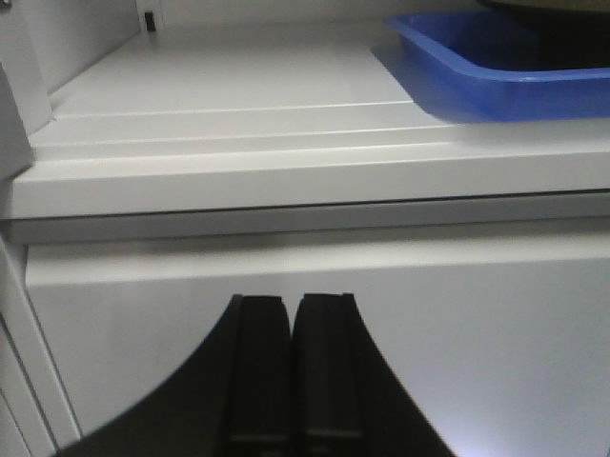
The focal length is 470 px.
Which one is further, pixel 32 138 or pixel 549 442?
pixel 549 442

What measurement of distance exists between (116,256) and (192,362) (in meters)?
0.202

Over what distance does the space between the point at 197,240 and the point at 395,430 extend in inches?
8.40

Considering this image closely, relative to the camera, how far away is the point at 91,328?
0.287 meters

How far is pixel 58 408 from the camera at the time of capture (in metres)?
0.311

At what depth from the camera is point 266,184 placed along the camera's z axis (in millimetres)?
253

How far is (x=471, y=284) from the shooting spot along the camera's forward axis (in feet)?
0.916

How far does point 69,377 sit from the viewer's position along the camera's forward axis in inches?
11.95

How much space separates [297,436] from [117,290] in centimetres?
22.8

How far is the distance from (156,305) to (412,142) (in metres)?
0.176

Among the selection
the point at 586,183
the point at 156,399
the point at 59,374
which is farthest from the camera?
the point at 59,374

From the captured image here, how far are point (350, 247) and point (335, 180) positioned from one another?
44 millimetres

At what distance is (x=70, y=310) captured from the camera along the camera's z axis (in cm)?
28.0

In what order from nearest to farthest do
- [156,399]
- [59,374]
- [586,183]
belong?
[156,399] → [586,183] → [59,374]

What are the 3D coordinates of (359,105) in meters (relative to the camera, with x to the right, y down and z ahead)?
(0.046, -0.071, 0.321)

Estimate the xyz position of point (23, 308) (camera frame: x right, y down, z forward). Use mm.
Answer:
(-156, 58, 277)

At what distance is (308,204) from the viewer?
26.4 centimetres

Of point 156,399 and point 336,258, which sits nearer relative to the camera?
point 156,399

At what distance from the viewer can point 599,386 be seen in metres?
0.320

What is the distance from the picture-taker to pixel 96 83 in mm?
399

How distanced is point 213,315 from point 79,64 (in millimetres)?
276

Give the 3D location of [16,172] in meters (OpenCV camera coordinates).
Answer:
(-0.144, -0.019, 0.249)

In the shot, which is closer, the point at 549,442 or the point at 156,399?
the point at 156,399
